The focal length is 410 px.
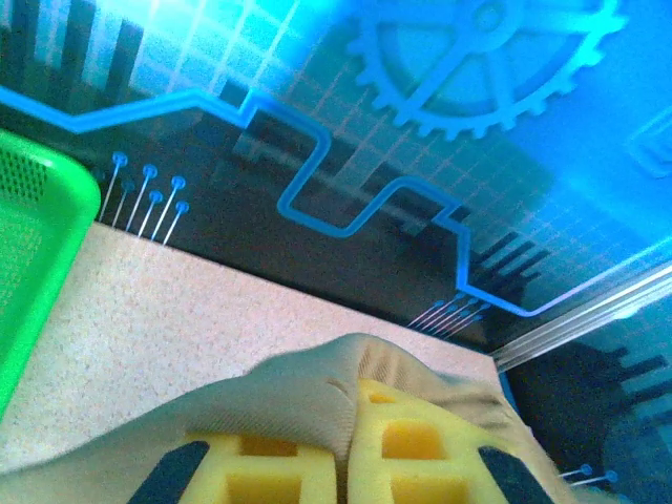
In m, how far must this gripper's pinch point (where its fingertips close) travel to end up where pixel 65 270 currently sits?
0.430

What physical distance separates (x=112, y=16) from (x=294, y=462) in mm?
464

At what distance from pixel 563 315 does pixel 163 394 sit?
774 millimetres

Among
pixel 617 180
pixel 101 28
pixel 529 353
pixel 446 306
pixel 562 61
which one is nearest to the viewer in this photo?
pixel 101 28

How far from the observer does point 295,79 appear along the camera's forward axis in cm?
44.6

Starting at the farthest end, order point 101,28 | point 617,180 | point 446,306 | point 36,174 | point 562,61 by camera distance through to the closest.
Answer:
1. point 446,306
2. point 617,180
3. point 36,174
4. point 562,61
5. point 101,28

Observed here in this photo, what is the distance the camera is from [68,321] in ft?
1.584

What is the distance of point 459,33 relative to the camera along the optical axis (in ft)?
1.375

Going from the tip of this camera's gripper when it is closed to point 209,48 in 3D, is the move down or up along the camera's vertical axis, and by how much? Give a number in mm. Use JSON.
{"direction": "up", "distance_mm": 242}

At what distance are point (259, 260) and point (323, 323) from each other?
6.23 inches

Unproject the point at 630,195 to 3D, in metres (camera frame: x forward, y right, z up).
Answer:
(0.607, 0.442, 0.083)

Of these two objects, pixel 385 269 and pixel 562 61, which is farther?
pixel 385 269

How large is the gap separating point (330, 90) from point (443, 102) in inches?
5.28

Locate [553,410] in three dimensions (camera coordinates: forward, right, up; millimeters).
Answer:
(844, 454, -330)

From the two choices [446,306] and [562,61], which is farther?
[446,306]

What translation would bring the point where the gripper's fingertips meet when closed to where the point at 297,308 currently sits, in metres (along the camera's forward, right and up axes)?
(0.607, -0.067, -0.063)

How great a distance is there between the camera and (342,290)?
0.745 metres

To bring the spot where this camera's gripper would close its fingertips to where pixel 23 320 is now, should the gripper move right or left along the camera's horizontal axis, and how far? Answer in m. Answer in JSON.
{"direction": "left", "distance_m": 0.290}

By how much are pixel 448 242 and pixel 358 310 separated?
0.745 feet

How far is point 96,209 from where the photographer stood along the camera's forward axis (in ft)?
1.579

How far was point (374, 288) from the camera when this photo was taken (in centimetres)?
74.8

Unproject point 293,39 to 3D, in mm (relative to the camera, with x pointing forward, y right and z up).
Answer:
(413, -43, 216)

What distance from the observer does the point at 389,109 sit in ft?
1.575

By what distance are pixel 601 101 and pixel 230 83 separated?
437 mm

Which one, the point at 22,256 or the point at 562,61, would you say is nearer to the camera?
the point at 562,61

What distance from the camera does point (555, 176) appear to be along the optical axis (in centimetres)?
57.3

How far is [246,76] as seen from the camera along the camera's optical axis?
0.439 meters
